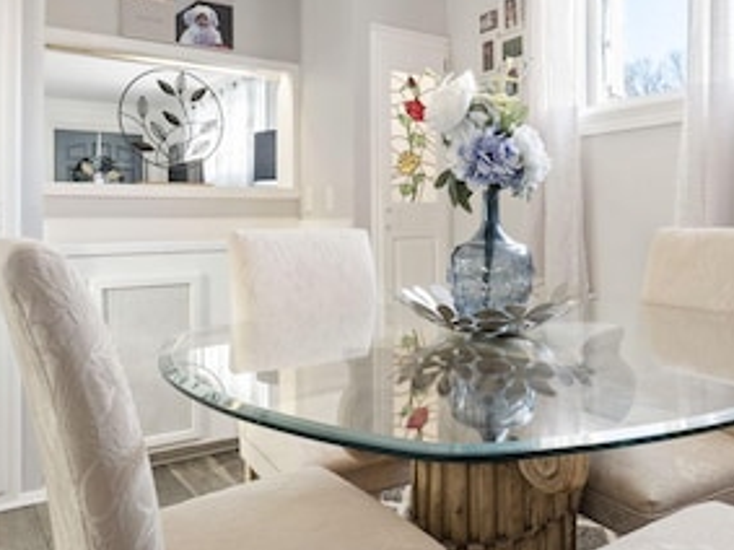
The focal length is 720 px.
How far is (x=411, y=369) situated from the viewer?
56.0 inches

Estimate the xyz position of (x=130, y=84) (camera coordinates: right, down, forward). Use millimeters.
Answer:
(-1119, -934, 3652)

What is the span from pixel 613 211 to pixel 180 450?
7.12 feet

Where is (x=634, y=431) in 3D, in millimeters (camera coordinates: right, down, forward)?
(365, 212, 937)

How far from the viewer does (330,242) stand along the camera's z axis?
7.88 feet

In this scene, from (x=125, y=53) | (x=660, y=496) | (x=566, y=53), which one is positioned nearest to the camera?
(x=660, y=496)

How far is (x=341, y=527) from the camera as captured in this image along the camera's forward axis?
47.3 inches

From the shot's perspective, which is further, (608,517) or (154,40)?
(154,40)

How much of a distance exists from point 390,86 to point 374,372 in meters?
2.50

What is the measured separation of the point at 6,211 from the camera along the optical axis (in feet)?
9.06

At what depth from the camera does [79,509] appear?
94 cm

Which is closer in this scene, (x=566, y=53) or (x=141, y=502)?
(x=141, y=502)

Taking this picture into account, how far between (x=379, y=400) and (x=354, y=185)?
247cm

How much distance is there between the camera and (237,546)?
1.17 metres

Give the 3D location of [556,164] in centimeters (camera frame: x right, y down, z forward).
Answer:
(85, -49, 306)

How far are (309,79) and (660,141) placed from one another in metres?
2.01

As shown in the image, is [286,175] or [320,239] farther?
[286,175]

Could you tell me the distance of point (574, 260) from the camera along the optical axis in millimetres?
2996

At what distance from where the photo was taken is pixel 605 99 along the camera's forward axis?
9.80 ft

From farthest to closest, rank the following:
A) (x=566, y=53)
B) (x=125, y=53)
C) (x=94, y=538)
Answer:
(x=125, y=53)
(x=566, y=53)
(x=94, y=538)

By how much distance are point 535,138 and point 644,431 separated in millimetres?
815

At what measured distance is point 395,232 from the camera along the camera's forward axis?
363cm

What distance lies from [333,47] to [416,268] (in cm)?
122
